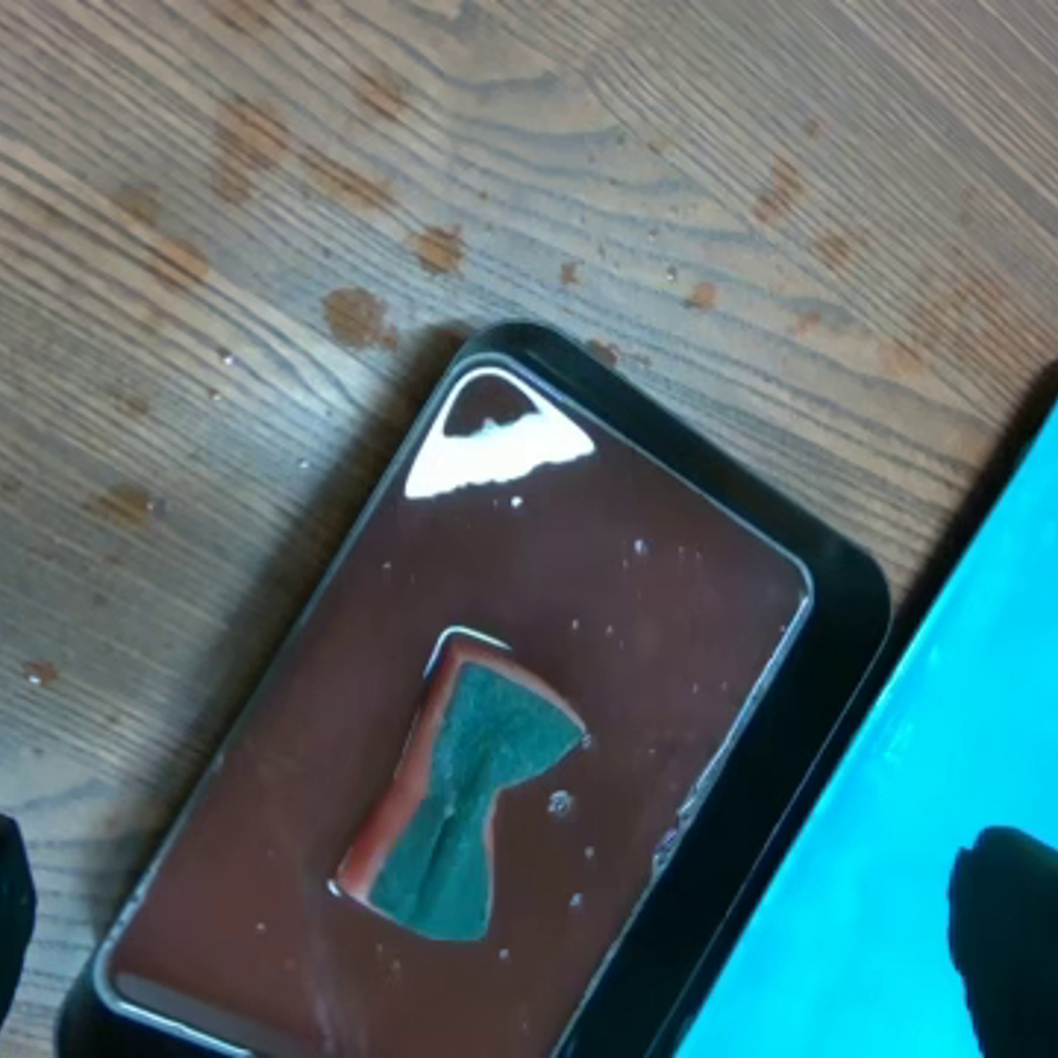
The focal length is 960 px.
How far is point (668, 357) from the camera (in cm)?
35.1
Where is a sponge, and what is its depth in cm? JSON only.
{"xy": [495, 724], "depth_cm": 32.5}
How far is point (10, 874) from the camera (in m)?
0.092
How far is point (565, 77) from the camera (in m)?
0.329
